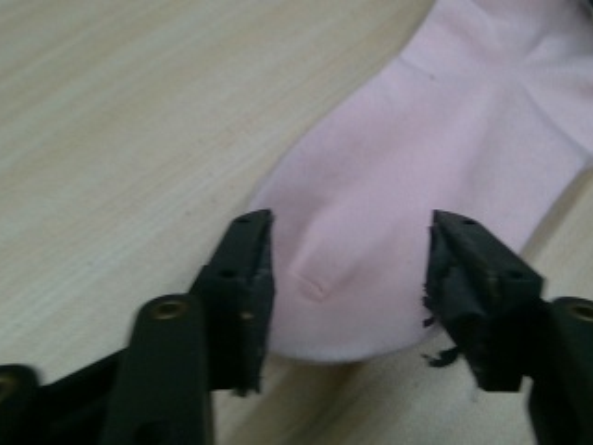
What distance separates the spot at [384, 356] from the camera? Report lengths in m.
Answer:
about 0.120 meters
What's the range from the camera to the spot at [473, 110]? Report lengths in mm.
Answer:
about 148 millimeters
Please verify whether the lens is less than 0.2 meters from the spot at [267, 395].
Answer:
yes
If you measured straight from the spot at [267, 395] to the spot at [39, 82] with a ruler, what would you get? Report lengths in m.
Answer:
about 0.146 meters
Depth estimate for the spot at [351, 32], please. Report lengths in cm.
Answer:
about 17.3 centimeters
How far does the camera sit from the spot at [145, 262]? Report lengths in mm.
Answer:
about 135 millimeters
